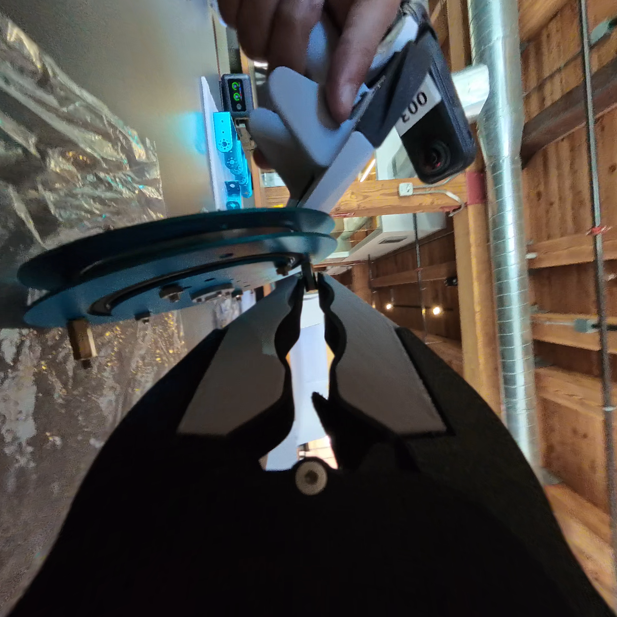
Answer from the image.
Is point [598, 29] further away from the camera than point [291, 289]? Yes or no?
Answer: Yes
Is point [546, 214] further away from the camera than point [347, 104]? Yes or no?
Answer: Yes
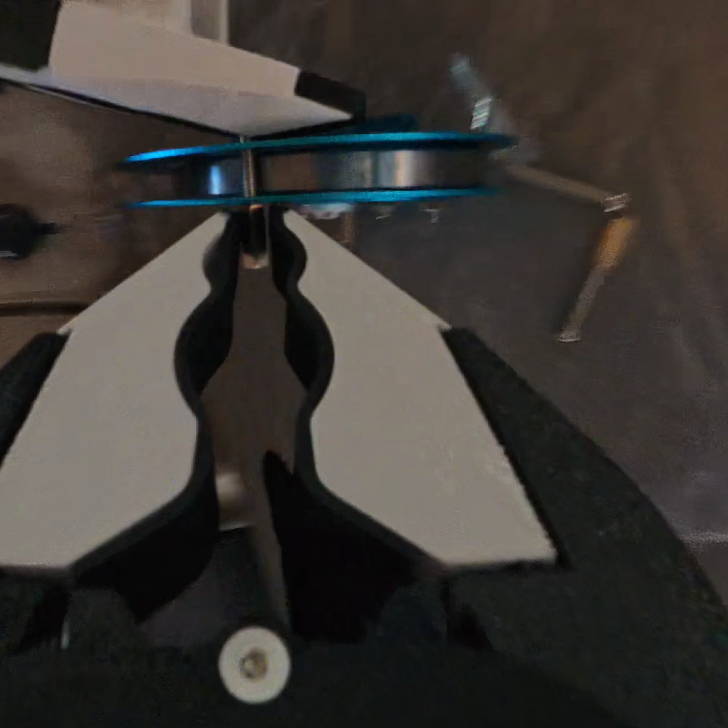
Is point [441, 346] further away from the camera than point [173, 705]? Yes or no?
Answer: Yes
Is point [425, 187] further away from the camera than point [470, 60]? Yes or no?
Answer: No
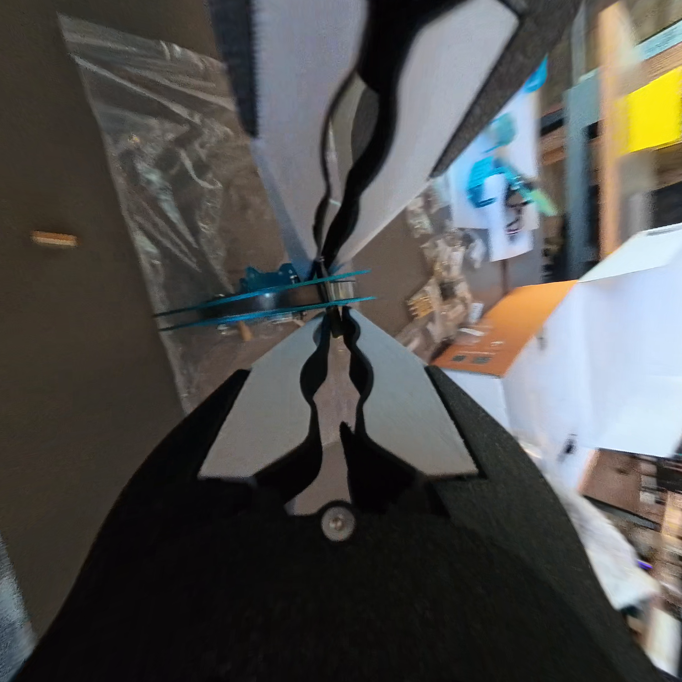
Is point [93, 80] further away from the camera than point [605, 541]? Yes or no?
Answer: No
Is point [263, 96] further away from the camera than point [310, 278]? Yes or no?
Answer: No
